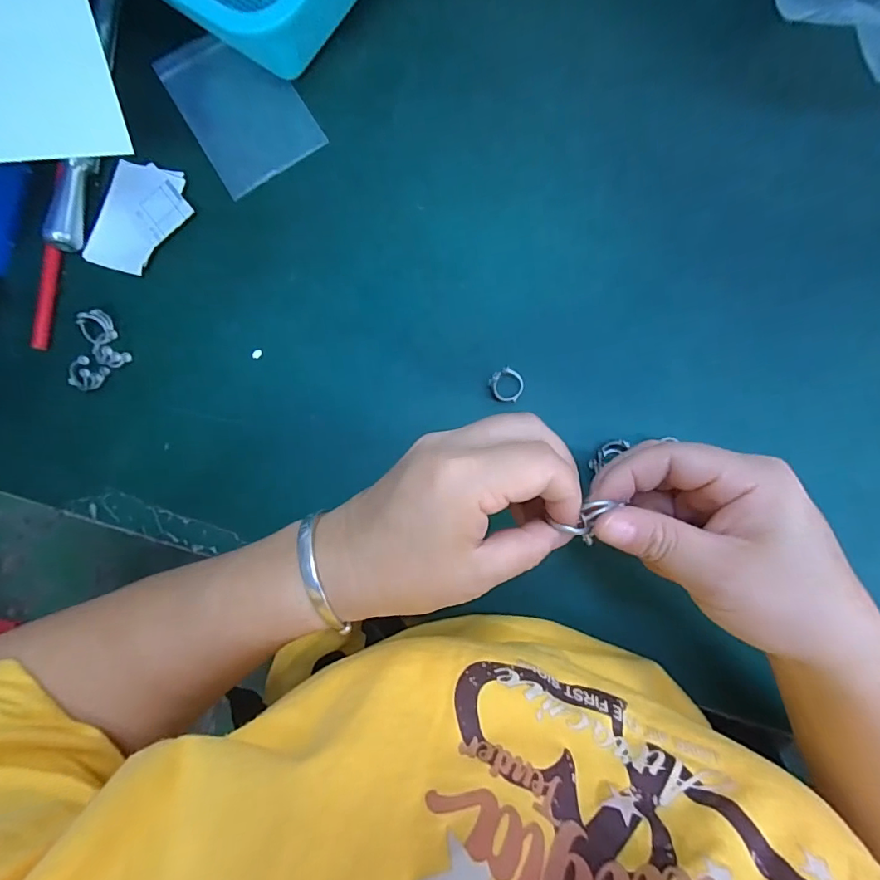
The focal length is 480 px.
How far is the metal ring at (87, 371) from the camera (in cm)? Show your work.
Edges: (70, 364), (104, 383)
Physical span ≈ 2.7 cm
Span in the image = sqrt((104 - 70)^2 + (383 - 364)^2) = 39 px
Distance from the camera = focal length * physical span / span in the image = 480 * 2.7 / 39 = 33.2 cm
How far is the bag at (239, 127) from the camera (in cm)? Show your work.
Edges: (199, 38), (282, 172)
Physical span ≈ 11.3 cm
Span in the image = sqrt((282 - 199)^2 + (172 - 38)^2) = 158 px
Distance from the camera = focal length * physical span / span in the image = 480 * 11.3 / 158 = 34.3 cm
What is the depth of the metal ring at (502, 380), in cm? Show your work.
Edges: (506, 366), (506, 404)
Physical span ≈ 2.5 cm
Span in the image = 404 - 366 = 38 px
Distance from the camera = focal length * physical span / span in the image = 480 * 2.5 / 38 = 31.6 cm
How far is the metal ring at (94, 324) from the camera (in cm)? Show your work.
Edges: (76, 324), (114, 324)
Physical span ≈ 2.6 cm
Span in the image = 114 - 76 = 38 px
Distance from the camera = focal length * physical span / span in the image = 480 * 2.6 / 38 = 32.8 cm
